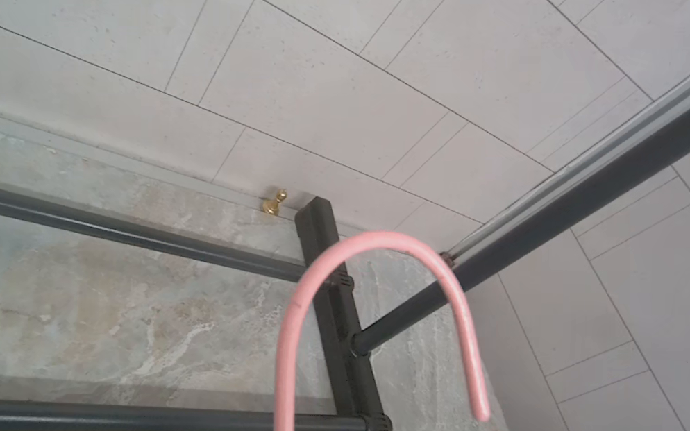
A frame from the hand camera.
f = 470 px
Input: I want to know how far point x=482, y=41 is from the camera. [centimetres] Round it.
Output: Maybe 50 centimetres.
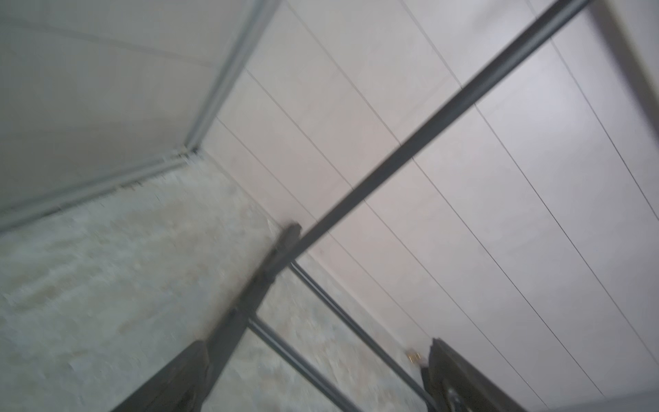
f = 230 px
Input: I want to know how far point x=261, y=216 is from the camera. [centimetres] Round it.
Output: Maybe 52 centimetres.
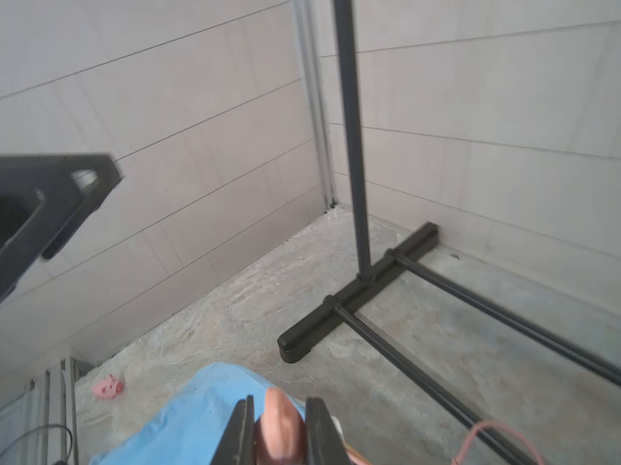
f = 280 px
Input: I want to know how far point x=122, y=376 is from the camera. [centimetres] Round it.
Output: Maybe 49 centimetres.
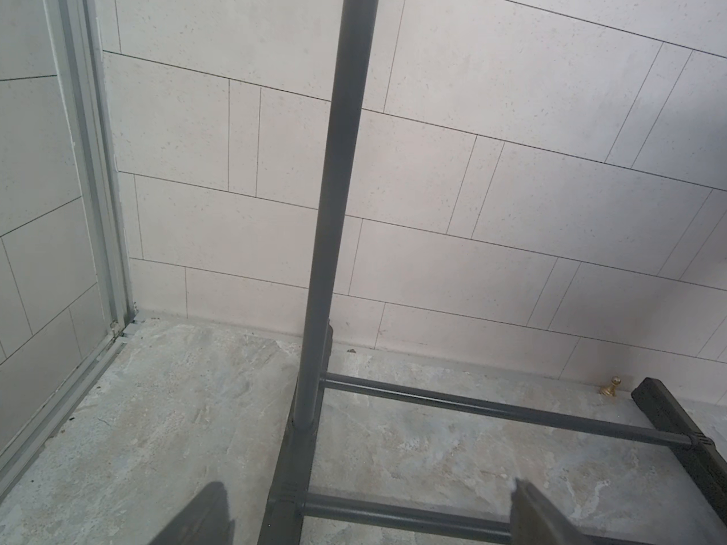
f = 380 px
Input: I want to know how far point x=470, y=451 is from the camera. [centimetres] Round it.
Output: Maybe 47 centimetres.
